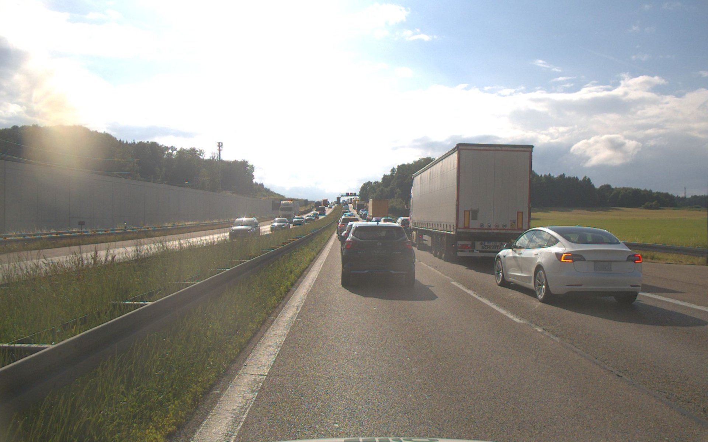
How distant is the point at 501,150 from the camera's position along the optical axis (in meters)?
20.2

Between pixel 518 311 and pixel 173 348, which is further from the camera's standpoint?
pixel 518 311

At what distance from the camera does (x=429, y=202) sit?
2754cm

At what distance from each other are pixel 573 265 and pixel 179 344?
305 inches

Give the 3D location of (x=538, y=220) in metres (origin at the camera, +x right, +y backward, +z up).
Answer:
(6.01, -20.05, -0.10)

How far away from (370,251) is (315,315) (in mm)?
3701

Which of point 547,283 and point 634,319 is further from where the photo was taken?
point 547,283

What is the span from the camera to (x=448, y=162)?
22.6 metres

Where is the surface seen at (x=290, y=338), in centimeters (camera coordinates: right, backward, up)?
(-92, -783, -152)

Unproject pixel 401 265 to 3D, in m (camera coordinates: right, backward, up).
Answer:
(0.95, -13.48, -1.04)

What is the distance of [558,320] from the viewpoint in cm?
941

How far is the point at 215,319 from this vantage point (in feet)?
23.5

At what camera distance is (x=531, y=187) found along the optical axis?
20.1 metres

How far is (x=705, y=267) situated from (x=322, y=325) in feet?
59.7

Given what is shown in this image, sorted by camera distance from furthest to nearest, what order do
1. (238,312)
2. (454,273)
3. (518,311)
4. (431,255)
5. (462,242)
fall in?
(431,255)
(462,242)
(454,273)
(518,311)
(238,312)

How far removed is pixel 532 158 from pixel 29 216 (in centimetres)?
4110

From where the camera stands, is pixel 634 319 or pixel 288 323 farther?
pixel 634 319

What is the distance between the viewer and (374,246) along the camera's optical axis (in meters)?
13.5

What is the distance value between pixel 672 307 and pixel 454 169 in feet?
33.2

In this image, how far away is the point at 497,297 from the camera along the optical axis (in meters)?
12.1

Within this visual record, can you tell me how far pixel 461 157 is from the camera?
20.3m

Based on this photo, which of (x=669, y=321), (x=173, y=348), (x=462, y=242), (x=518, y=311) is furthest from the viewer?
(x=462, y=242)

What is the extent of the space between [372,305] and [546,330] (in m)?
3.33
